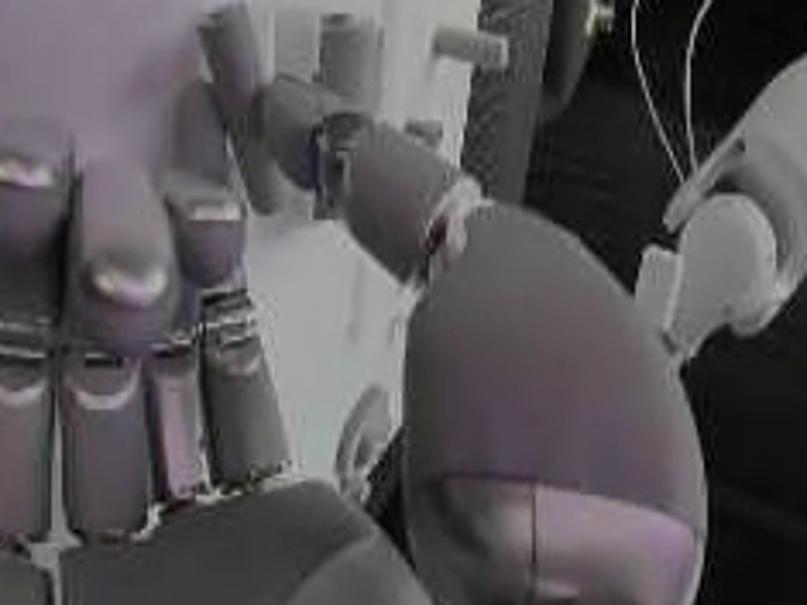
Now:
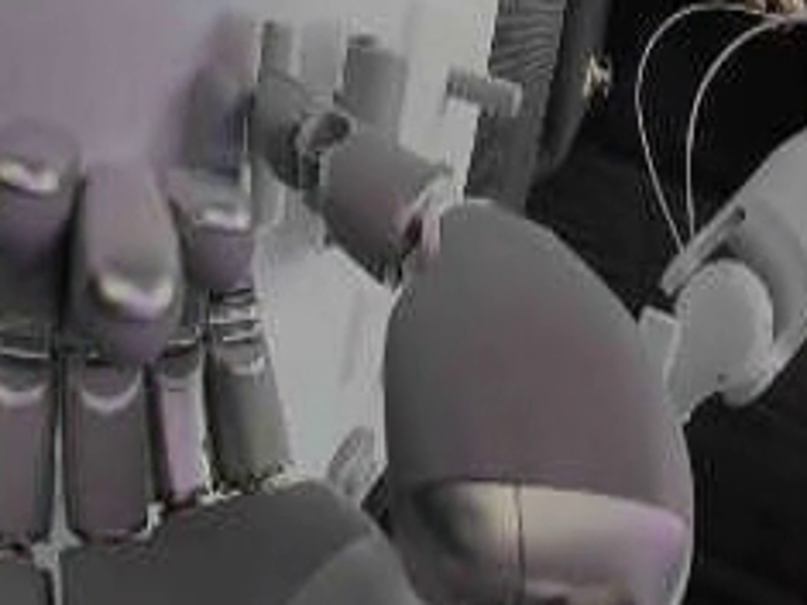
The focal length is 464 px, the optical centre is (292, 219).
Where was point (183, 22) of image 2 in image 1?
[165, 27]
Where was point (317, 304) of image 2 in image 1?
[317, 271]
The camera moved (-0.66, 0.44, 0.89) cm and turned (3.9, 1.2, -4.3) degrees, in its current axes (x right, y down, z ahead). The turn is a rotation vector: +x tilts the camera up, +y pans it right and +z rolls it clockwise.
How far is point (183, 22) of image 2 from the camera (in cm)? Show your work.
Same point in image 1: (165, 27)
Lens distortion: too large to triangulate
Estimated depth ≈ 11.9 cm
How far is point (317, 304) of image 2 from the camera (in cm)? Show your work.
Same point in image 1: (317, 271)
Lens distortion: too large to triangulate
Estimated depth ≈ 21.6 cm
